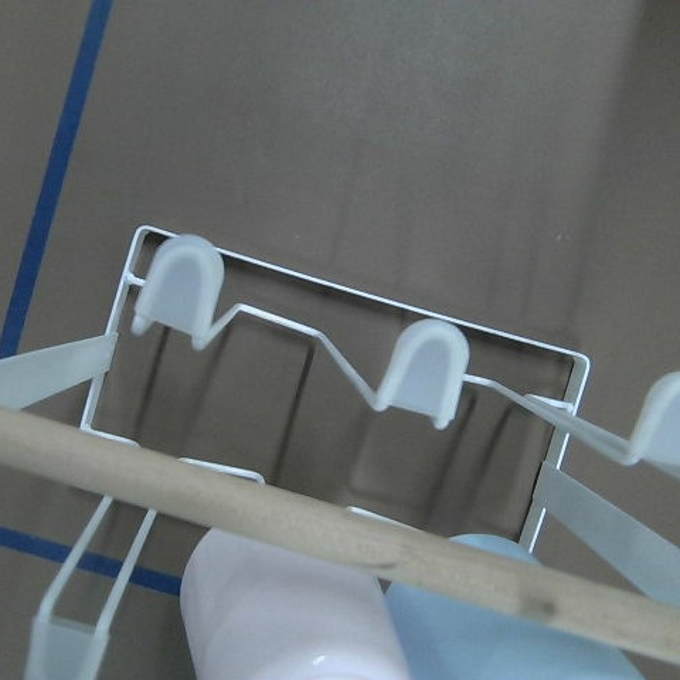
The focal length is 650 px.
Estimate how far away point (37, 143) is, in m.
0.33
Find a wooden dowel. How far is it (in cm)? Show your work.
Pixel: (50, 449)
Edges: (330, 560), (345, 510)
Size in pixels = √((345 - 330)² + (560 - 510)²) = 52 px
Actual size ≈ 1.2 cm
Distance from the camera = focal length · actual size / size in pixels = 650 · 1.2 / 52 = 15.0 cm
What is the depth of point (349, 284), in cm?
32.7
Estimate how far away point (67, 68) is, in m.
0.32
